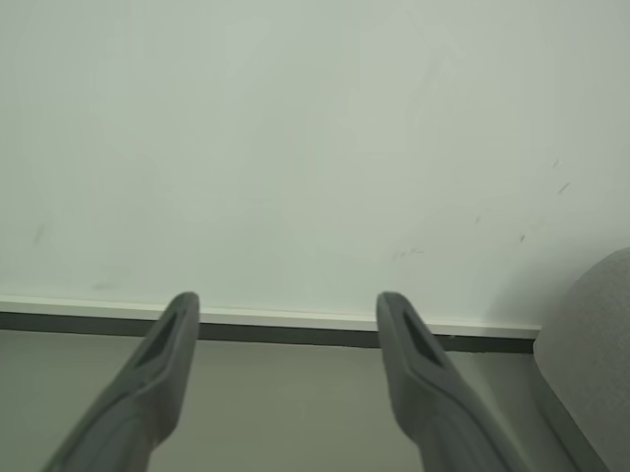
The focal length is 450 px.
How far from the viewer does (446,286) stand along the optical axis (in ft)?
2.591

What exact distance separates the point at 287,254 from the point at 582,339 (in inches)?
17.42

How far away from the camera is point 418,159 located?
67.5cm

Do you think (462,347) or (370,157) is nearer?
(370,157)

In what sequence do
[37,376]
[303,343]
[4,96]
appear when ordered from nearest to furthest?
[4,96]
[37,376]
[303,343]

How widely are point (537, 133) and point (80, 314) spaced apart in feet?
2.470

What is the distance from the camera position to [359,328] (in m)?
0.791

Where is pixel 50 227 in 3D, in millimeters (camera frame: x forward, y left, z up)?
(637, 389, 14)

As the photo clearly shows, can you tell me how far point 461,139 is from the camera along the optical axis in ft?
2.196

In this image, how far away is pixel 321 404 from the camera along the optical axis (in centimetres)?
69.8

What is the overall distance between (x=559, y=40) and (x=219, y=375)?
0.682 m

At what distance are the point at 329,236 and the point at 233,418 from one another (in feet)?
1.041

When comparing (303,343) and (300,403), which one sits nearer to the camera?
(300,403)

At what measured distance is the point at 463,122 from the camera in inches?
25.92

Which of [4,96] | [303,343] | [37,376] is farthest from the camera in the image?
[303,343]

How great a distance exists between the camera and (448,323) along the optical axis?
82.4 cm

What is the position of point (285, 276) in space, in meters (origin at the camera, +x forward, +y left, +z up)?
(0.737, 0.046, -0.068)

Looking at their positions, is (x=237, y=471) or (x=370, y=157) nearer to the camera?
(x=237, y=471)

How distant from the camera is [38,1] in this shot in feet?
1.693

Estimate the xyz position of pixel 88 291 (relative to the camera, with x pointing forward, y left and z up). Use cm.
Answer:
(69.5, 36.4, -8.8)

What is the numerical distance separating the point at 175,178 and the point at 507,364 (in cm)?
68.8

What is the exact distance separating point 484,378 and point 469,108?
46.9cm

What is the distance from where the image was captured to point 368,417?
691 millimetres
